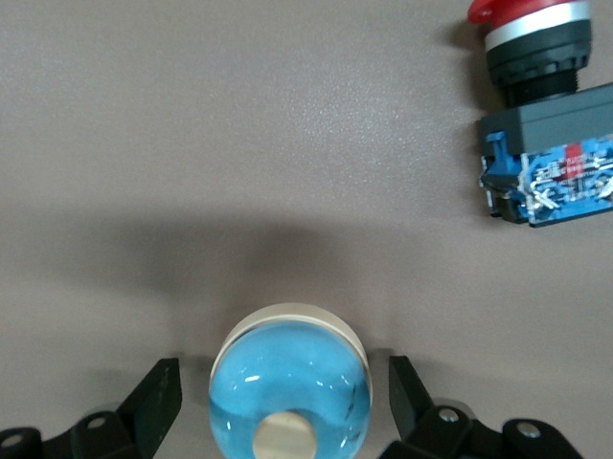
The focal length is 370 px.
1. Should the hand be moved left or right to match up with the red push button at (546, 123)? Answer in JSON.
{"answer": "right"}
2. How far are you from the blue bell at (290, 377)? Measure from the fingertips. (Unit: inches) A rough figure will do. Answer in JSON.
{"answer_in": 2}
